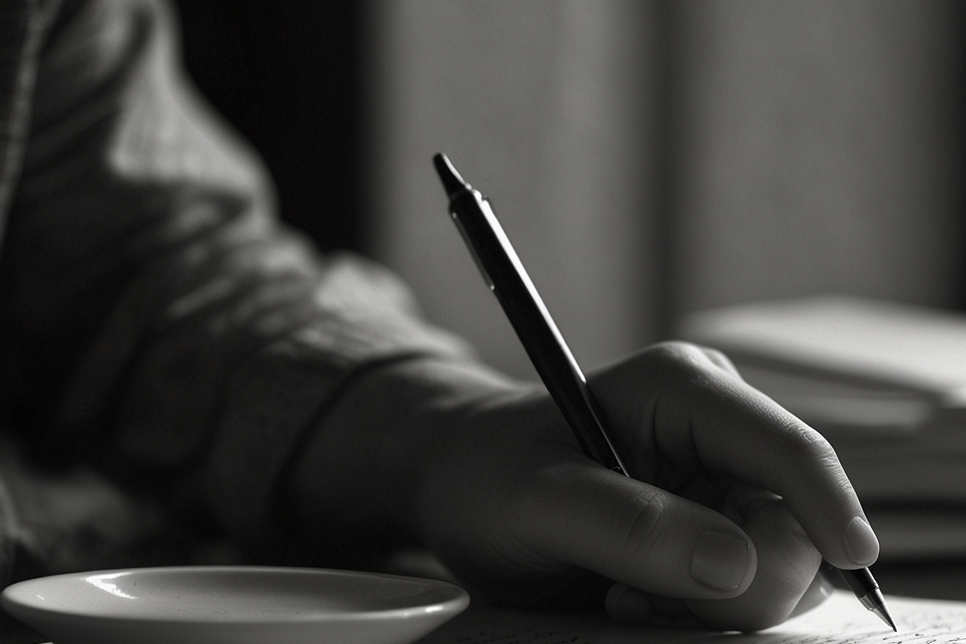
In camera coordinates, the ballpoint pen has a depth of 44.7cm.
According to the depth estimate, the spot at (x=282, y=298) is 56.4cm from the camera.
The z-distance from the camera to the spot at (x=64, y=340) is 60.2cm.
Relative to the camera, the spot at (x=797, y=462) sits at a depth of 42.9cm.
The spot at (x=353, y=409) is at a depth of 52.3cm.
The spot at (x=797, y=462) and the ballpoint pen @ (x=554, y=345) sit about 5.6cm from each other.
